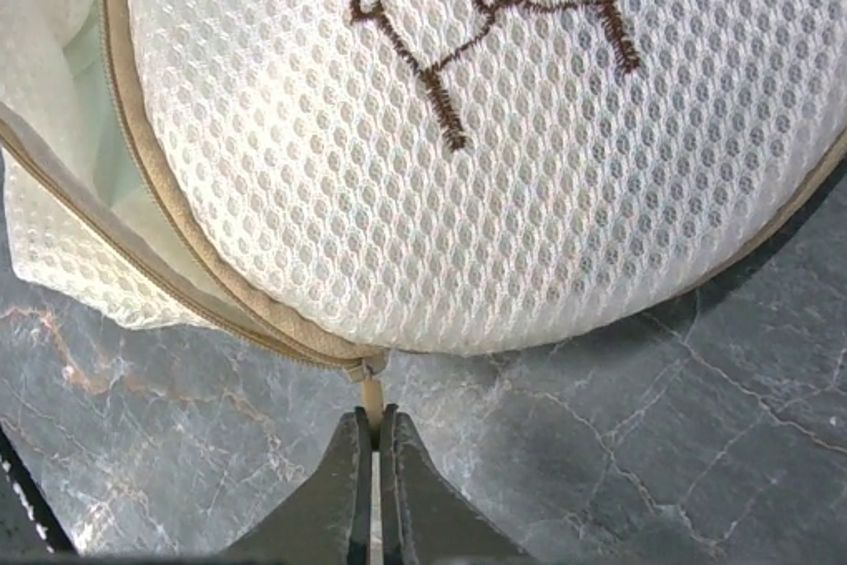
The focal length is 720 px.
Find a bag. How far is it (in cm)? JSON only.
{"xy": [432, 148], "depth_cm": 14.3}
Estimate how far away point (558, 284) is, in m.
0.148
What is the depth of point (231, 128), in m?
0.146
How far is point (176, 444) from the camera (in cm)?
23.9
